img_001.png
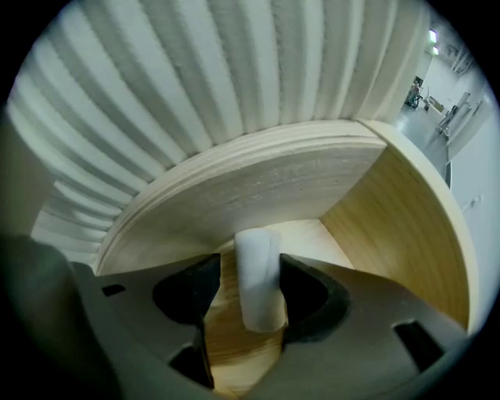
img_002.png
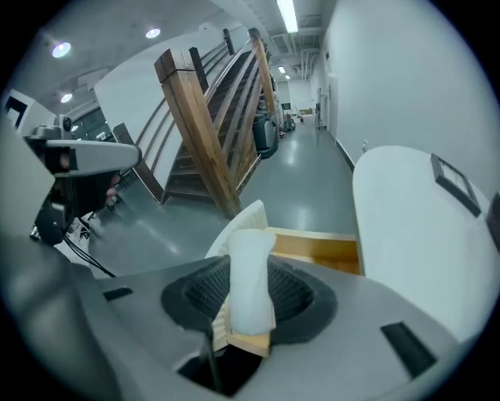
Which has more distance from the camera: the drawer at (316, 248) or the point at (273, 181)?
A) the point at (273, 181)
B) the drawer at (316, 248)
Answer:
A)
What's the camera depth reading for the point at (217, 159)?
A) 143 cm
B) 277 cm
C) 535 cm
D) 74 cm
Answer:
D)
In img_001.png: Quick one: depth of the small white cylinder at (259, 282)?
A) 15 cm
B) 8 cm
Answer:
B)
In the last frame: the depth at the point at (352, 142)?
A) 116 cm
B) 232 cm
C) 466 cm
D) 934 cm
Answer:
A)
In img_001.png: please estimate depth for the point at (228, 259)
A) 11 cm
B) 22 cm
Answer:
A)
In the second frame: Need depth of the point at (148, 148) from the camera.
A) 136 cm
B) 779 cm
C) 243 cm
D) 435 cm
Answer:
A)
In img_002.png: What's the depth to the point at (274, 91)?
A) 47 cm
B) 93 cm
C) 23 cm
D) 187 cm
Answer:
D)
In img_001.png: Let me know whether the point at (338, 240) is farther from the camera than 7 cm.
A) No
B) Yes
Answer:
B)
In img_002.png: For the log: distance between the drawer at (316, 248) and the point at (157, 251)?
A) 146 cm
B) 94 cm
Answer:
A)
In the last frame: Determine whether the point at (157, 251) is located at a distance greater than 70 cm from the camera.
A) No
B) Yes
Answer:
B)
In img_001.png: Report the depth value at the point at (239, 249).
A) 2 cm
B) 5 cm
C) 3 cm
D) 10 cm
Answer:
D)
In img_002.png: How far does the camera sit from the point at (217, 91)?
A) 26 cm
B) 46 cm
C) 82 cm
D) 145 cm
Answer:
C)
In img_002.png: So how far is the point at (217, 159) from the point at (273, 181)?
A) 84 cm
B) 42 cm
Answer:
A)
